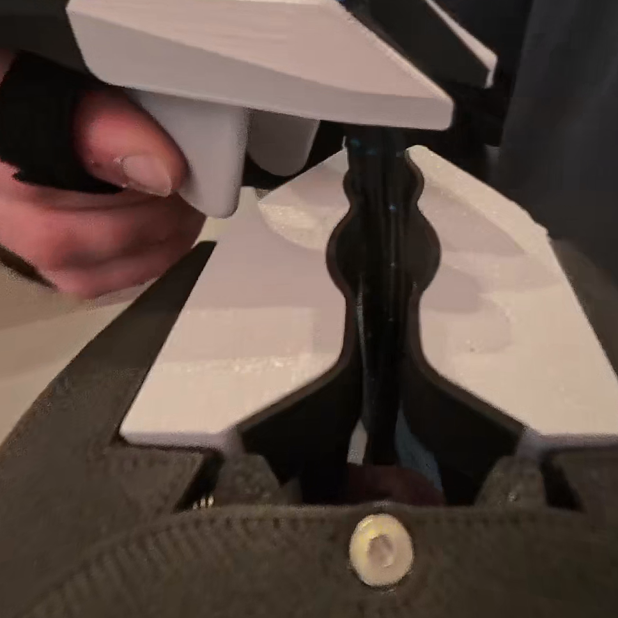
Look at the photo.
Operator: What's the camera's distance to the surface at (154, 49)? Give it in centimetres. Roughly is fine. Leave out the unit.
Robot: 8
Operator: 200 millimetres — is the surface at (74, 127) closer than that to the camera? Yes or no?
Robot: yes
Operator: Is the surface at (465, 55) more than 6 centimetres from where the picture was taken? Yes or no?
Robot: yes
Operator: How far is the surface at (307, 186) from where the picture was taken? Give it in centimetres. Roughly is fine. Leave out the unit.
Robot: 11
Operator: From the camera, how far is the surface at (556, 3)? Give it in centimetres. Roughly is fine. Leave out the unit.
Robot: 27
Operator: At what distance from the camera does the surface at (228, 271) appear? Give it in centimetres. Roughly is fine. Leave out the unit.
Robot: 9
